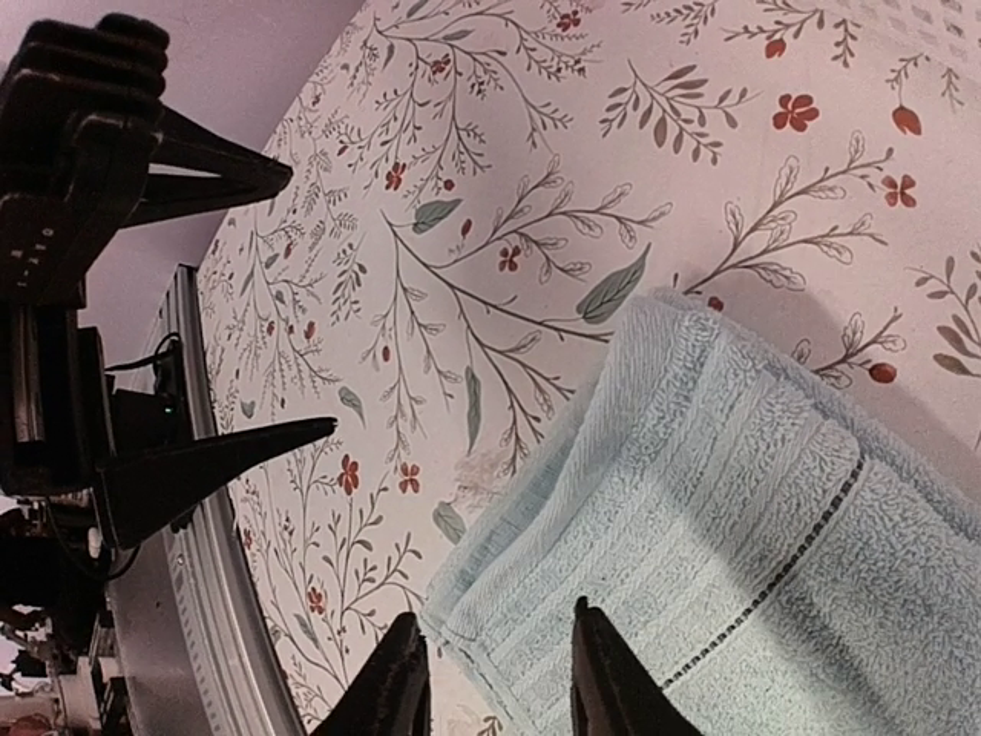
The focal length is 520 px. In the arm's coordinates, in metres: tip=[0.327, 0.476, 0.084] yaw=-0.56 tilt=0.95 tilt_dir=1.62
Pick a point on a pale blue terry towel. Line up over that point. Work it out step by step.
Pale blue terry towel: at (782, 560)
Going straight down, the gripper lands at: (629, 588)
Offset right in the image ≈ 0.047 m
Offset up in the image ≈ 0.007 m
Image right, in the arm's axes = (cos(yaw), sin(yaw)) = (cos(-0.56), sin(-0.56)) = (0.847, -0.531)
Image up, in the arm's axes = (-sin(yaw), cos(yaw)) = (0.531, 0.847)
Move = offset right * image right + offset up * image up = 0.047 * (0.847, -0.531) + 0.007 * (0.531, 0.847) = (0.044, -0.019) m
Goal = tip + move = (0.327, 0.476) + (0.044, -0.019) = (0.371, 0.457) m
Length of the move = sqrt(0.044^2 + (-0.019)^2) = 0.048 m
Lined up before the move (within 0.02 m)? 0.048 >= 0.02, so no
